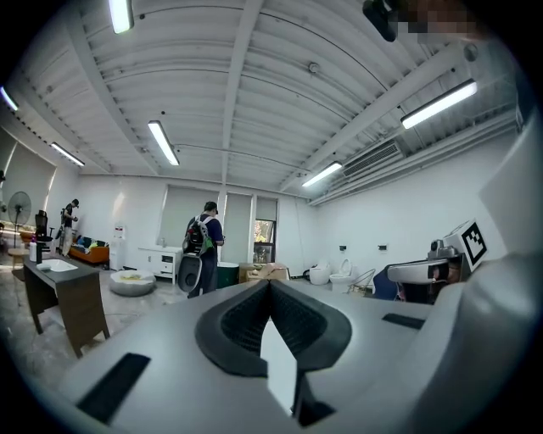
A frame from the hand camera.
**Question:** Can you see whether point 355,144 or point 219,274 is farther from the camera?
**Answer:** point 219,274

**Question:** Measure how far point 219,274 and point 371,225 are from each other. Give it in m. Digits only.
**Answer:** 3.71

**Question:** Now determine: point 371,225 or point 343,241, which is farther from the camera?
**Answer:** point 343,241

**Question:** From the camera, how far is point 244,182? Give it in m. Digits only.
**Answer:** 3.56

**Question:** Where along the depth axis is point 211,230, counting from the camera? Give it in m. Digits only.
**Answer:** 1.61

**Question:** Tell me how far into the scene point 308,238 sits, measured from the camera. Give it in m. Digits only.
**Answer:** 4.24

